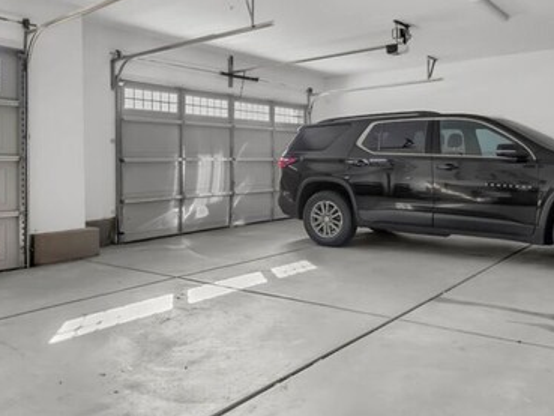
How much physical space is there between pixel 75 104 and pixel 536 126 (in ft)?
24.2

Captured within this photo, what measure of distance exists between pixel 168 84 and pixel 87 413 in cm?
626

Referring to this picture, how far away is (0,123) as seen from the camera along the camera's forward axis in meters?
5.20

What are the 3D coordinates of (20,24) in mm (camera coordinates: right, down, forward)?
(-2668, -1898, 5318)

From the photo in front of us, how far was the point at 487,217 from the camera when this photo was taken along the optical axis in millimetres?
5504

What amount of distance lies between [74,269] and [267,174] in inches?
197

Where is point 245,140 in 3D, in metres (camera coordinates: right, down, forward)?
(-0.57, -1.19, 9.23)

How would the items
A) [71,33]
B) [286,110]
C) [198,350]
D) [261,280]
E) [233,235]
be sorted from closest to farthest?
[198,350]
[261,280]
[71,33]
[233,235]
[286,110]

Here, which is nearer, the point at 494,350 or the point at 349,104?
the point at 494,350

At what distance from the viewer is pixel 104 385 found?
2.49m

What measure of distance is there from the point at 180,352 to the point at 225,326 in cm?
52

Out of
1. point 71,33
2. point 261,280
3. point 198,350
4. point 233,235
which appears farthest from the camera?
point 233,235

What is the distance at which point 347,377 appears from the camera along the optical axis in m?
2.60

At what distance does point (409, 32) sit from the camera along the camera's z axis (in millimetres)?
7334

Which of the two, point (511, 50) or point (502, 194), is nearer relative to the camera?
point (502, 194)

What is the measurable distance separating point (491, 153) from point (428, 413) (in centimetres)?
392

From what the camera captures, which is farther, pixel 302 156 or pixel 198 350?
pixel 302 156

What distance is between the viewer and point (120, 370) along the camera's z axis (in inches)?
105

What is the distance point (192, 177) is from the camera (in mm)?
8190

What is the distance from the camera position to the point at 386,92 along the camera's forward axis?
1057 cm

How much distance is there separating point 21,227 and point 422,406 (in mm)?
4625

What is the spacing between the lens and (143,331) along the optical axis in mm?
3337

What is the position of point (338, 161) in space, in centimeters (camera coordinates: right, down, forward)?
(75, -57, 649)
